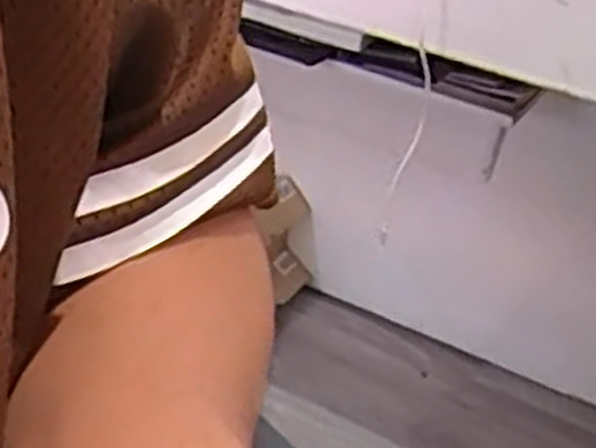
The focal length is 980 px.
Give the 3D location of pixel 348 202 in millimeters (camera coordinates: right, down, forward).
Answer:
(55, -23, 1087)

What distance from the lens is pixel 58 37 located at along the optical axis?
0.718 feet

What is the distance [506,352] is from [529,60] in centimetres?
83.7

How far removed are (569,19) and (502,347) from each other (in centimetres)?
86.8

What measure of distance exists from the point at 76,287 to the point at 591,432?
4.556 feet

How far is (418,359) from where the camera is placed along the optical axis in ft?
5.196

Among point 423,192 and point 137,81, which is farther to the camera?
point 423,192

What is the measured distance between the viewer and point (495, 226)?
1.562 m

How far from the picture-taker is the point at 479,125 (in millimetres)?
1301

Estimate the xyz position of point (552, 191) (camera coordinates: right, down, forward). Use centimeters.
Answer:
(37.9, -4.7, 148.0)

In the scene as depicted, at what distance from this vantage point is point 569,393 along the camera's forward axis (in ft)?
5.195

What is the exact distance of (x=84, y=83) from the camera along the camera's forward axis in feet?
0.752

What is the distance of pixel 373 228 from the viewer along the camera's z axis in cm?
105.1

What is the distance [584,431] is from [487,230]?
0.346 m

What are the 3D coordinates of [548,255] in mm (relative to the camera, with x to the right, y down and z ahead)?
(389, 50, 1538)

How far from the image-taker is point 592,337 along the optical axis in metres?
1.525

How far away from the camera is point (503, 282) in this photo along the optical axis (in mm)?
1592

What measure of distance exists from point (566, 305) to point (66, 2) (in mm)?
1421

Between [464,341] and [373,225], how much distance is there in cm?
64.8
